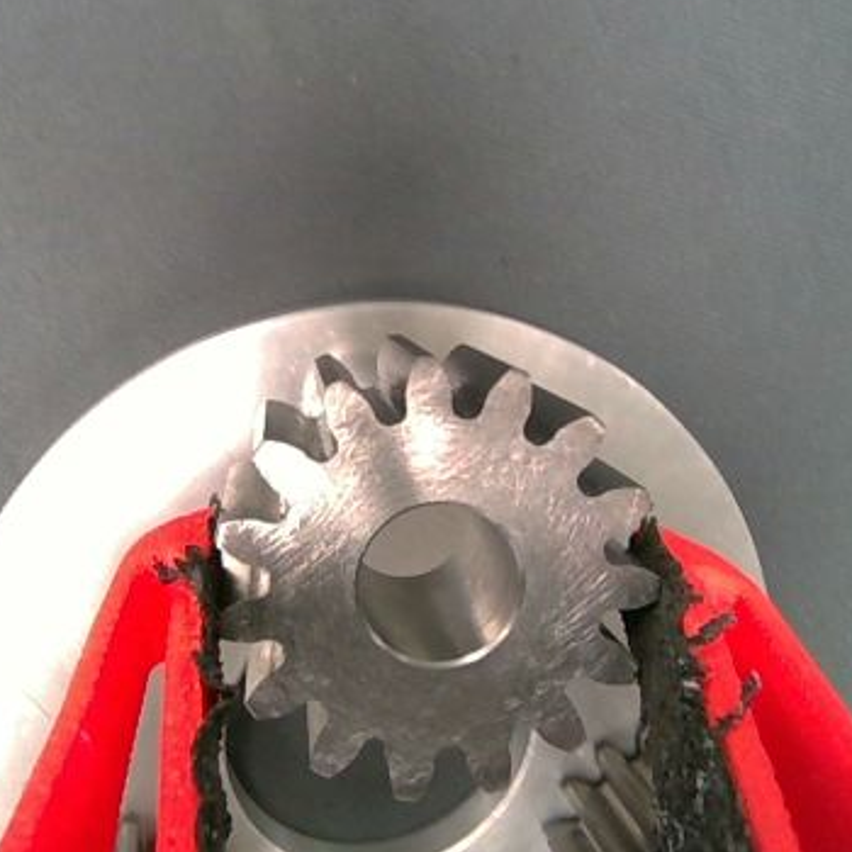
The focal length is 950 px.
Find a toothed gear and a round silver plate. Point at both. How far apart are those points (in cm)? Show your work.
Toothed gear: at (344, 463), depth ≈ 8.5 cm
Round silver plate: at (149, 456), depth ≈ 14.5 cm
Offset across the image ≈ 3.0 cm
Depth offset = 14.5 − 8.5 = 6.0 cm
Straight-line distance = √(offset across the image² + depth offset²) = √(3.0² + 6.0²) = 6.7 cm
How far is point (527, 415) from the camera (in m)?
0.085
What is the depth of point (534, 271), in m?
0.157
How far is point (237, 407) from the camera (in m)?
0.147
